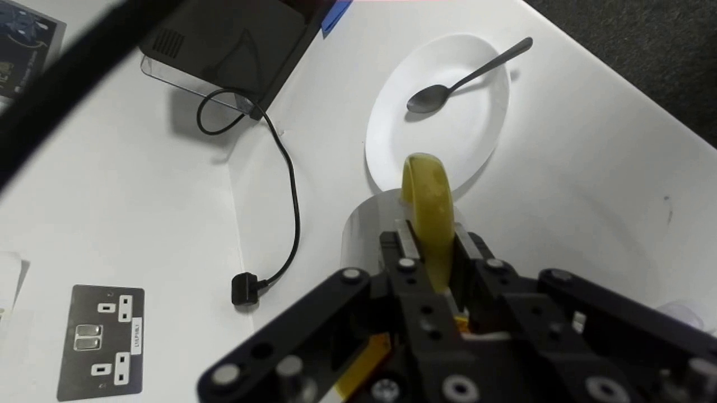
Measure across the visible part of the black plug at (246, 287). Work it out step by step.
True span ≈ 5.0 cm
Opposite edges: (246, 272), (246, 305)
Span in the image = 305 - 272 = 33 px
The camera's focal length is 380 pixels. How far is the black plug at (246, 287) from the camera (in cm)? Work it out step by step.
Distance from the camera = focal length * true span / span in the image = 380 * 5.0 / 33 = 57.6 cm
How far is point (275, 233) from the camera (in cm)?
62.7
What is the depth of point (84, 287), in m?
0.50
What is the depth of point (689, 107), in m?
0.99
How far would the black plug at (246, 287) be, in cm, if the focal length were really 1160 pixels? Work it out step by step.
Distance from the camera = focal length * true span / span in the image = 1160 * 5.0 / 33 = 175.8 cm
